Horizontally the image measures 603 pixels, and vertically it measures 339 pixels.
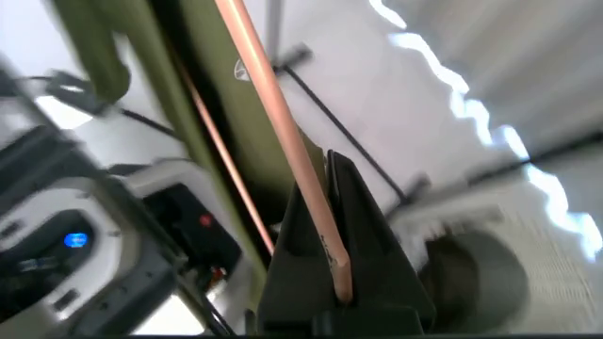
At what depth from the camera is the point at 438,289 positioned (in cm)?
105.5

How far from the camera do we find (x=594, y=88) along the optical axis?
0.940 m

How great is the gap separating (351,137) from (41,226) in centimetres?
101.7

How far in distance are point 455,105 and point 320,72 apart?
0.599 meters

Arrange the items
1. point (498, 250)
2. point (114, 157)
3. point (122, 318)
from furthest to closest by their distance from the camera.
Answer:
point (114, 157) → point (498, 250) → point (122, 318)

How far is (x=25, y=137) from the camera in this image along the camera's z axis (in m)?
0.363

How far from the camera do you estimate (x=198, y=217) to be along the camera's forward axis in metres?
0.810

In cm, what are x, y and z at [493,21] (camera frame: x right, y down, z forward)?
(68.1, -52.2, 105.6)

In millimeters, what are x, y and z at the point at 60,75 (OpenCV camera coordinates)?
(-818, -322, 1031)

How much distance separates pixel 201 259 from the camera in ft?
2.621

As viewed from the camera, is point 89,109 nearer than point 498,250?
No

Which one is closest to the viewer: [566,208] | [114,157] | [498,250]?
[498,250]

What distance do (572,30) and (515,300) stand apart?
813 millimetres

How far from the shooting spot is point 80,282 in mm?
339

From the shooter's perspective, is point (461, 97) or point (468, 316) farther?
point (461, 97)

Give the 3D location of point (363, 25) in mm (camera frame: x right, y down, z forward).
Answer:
(287, -646, 1361)

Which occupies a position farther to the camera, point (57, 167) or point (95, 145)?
point (95, 145)

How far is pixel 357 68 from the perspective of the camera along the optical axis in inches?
51.23

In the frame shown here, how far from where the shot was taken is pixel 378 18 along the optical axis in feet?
4.541

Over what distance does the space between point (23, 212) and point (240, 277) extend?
51.9 cm

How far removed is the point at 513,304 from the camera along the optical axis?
836 mm

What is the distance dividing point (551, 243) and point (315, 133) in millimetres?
788

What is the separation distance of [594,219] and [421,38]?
1.021 m
